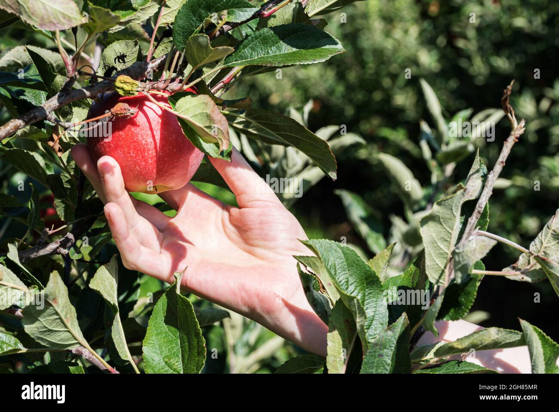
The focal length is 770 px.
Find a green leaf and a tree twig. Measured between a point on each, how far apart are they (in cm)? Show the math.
Green leaf: pixel (447, 224), depth ≈ 43.2 cm
Tree twig: pixel (498, 165), depth ≈ 43.9 cm
Offset in the image plane ≈ 4.6 cm
Depth offset = 43.9 − 43.2 = 0.7 cm
Straight-line distance = √(offset in the image plane² + depth offset²) = √(4.6² + 0.7²) = 4.7 cm
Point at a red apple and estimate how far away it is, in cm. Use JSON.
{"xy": [144, 144], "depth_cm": 48.4}
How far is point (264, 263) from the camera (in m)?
0.560
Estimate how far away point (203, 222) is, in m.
0.586
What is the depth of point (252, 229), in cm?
57.3
